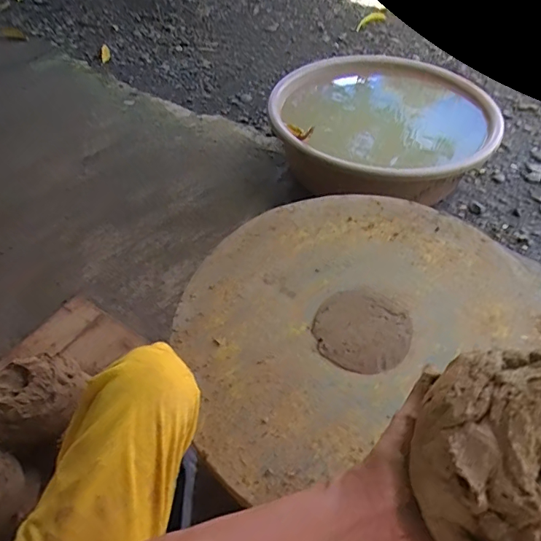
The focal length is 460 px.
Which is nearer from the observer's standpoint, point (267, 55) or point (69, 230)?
point (69, 230)

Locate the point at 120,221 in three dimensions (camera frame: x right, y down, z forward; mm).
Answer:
(-394, -130, 1215)

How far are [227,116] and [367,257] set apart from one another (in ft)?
3.695

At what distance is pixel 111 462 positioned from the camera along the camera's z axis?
39.3cm

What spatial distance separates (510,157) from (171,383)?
1308 millimetres

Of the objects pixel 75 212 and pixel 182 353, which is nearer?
pixel 182 353

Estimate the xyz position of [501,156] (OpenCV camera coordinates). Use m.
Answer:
(0.686, -0.339, 1.372)

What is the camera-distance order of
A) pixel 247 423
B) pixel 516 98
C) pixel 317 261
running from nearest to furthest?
pixel 247 423
pixel 317 261
pixel 516 98

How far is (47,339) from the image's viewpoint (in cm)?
97.1

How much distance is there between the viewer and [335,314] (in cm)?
59.3

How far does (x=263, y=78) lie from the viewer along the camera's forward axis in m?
1.766

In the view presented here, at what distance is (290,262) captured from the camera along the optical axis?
65.0cm

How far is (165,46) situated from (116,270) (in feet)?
4.337

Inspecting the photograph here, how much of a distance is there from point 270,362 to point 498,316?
290mm

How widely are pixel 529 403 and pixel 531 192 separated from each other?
3.921 feet

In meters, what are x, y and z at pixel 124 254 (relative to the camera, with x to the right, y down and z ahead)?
(-0.364, -0.041, 1.150)

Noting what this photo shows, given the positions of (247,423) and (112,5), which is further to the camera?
(112,5)

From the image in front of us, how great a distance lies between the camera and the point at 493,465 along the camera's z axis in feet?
0.851

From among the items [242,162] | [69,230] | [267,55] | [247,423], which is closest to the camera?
[247,423]

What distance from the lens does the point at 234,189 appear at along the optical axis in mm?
1280

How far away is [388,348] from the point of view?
555 mm

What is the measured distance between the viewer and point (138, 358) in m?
0.448

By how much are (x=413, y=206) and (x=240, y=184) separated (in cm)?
68.4
